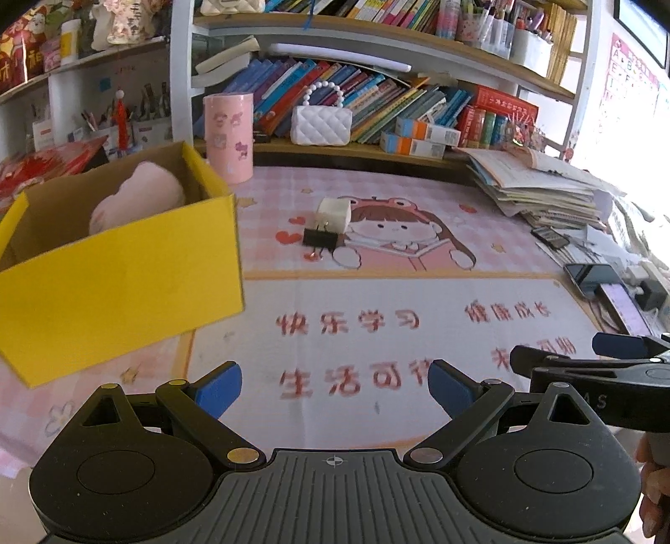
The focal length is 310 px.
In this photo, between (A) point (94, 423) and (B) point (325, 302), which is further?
(B) point (325, 302)

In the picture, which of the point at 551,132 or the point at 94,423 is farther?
the point at 551,132

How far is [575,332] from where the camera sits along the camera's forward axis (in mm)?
311

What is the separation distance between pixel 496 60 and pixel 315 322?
67.2 centimetres

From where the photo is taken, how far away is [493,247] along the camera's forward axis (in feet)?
1.45

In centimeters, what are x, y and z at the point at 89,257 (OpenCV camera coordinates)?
(-16.7, -2.1, 16.2)

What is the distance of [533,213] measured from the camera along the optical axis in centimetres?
52.3

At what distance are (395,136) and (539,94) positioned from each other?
1.682 feet

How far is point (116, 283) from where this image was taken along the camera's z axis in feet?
0.61

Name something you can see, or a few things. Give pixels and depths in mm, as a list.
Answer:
- pale pink plush (138, 201): 246 mm
- white quilted purse (321, 125): 576 mm

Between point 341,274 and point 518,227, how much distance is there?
0.40 metres

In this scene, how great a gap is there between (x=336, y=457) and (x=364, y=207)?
45.7cm

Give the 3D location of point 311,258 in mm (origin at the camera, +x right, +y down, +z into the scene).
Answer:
(-29, -36, 361)

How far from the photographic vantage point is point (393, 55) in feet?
1.99

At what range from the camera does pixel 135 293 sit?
0.20 metres

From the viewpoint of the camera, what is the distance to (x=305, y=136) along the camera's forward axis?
582 millimetres

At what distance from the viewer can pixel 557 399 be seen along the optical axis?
0.243ft
